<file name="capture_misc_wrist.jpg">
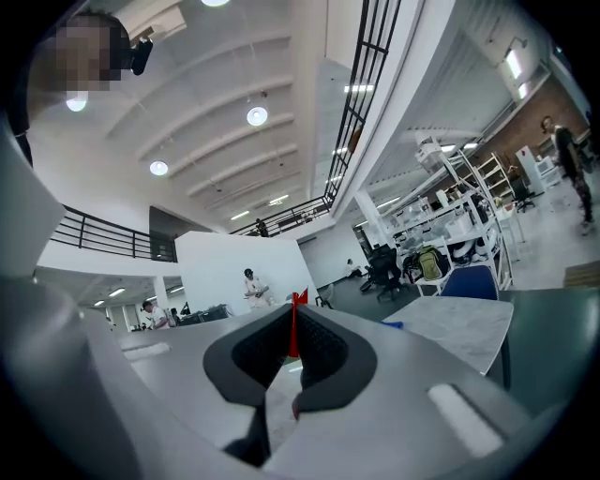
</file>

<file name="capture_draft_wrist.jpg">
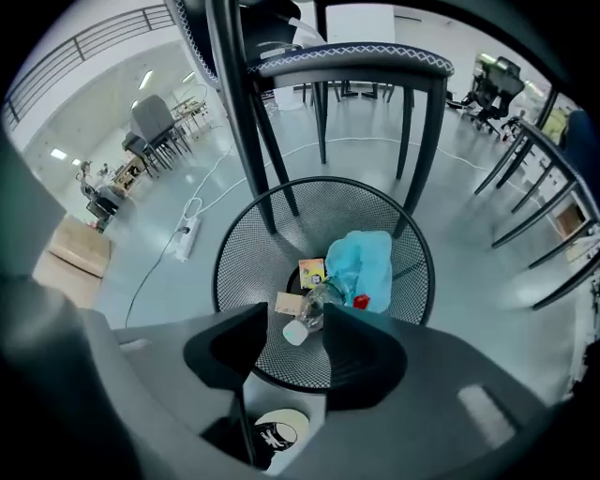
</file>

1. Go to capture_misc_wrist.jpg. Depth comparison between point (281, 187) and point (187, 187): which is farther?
point (281, 187)
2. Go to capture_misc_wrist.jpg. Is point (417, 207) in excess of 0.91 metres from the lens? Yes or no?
Yes.
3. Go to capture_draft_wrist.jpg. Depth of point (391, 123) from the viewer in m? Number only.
0.81
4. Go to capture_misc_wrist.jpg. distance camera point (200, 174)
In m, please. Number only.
4.88
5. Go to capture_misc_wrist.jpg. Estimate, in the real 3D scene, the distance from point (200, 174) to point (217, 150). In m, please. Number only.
1.35
